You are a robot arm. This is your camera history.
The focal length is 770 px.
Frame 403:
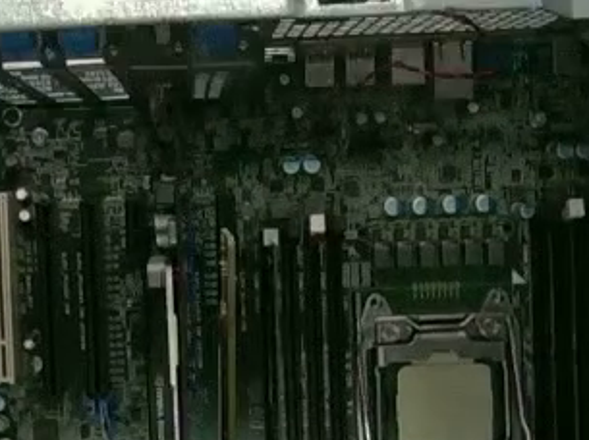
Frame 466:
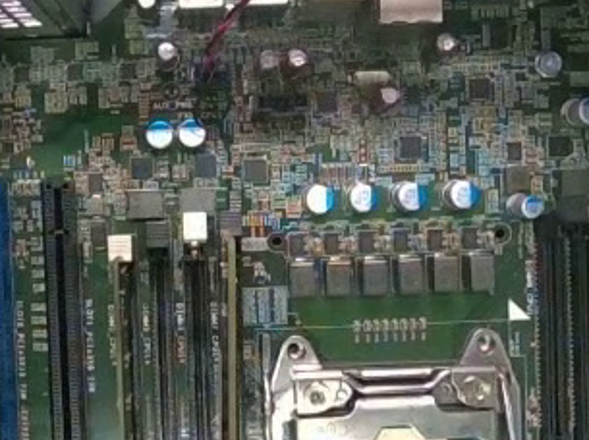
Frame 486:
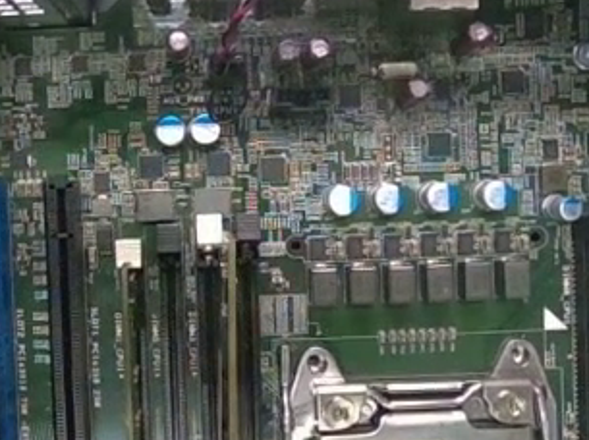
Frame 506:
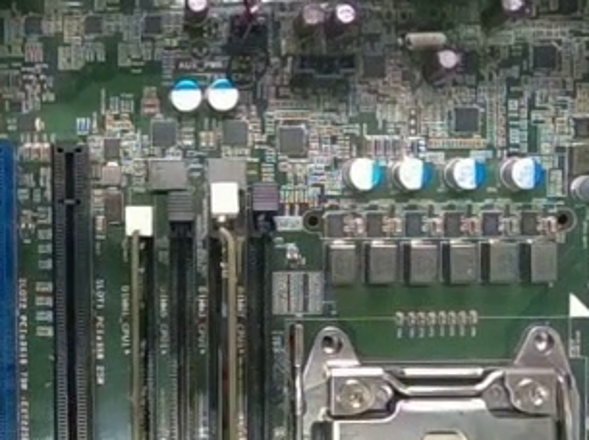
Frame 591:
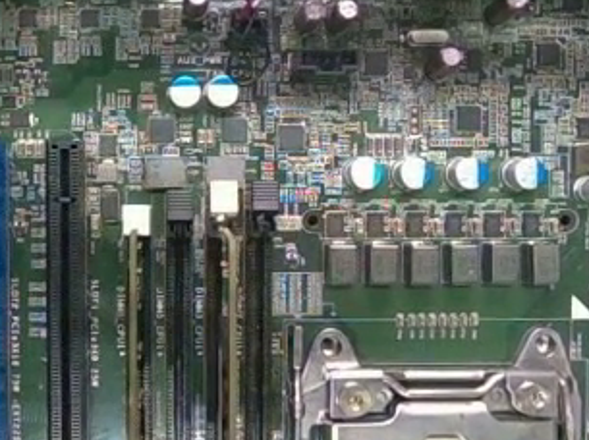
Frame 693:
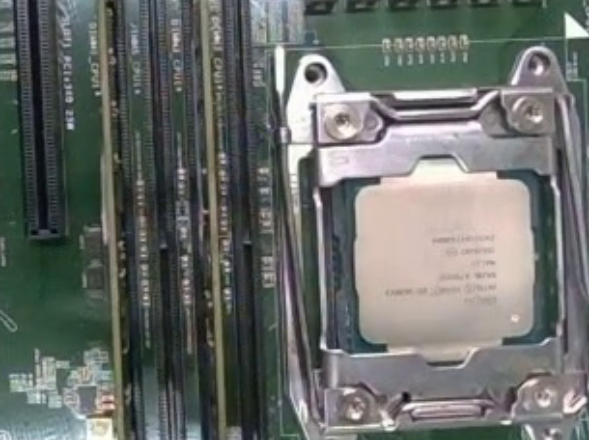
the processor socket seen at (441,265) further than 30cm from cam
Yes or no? No
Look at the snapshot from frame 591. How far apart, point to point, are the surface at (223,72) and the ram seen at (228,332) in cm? ~6.7cm
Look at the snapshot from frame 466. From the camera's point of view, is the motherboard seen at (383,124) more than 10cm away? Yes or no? Yes
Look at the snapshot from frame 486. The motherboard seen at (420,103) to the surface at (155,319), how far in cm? Roughly 9.4cm.
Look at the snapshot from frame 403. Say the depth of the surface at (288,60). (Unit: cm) Roughly 33.1cm from the viewpoint.
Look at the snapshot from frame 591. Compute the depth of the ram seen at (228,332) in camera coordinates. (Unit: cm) Looks like 19.4cm.
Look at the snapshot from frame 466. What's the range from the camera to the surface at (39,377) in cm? Depth: 22.2cm.
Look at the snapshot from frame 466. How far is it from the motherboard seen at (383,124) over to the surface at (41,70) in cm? Roughly 10.2cm in a straight line.
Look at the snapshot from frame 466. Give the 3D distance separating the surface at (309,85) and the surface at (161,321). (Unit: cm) Close to 8.2cm.
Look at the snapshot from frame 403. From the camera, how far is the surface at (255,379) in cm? Approximately 35.5cm.
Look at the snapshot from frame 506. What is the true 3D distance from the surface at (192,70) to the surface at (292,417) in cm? Approximately 9.5cm.
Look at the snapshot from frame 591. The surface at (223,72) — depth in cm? 19.6cm, roughly.
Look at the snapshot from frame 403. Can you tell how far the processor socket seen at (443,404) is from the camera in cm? It's about 36.1cm away.
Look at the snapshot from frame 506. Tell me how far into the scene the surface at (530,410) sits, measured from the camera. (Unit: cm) The surface at (530,410) sits about 20.9cm away.
